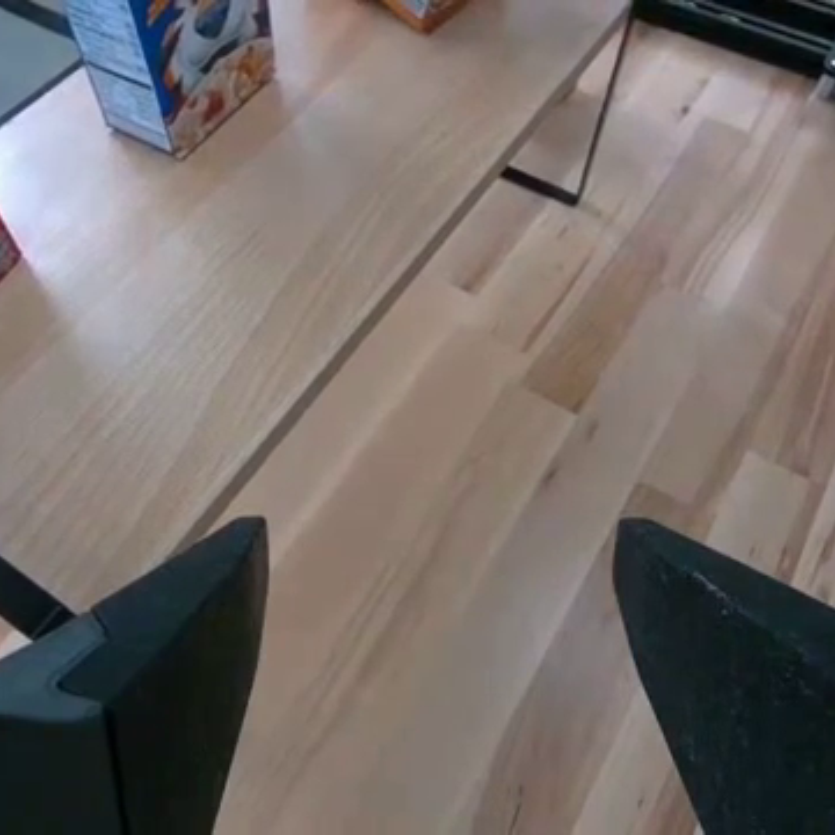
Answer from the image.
Is advancing the gripper 100 millimetres enough to take its fingertips past the blue cereal box at <179, 54>? Reply YES or NO.
Answer: NO
Tell me which way the blue cereal box at <179, 54> should move sideways to be centred in the frame.
Answer: Right
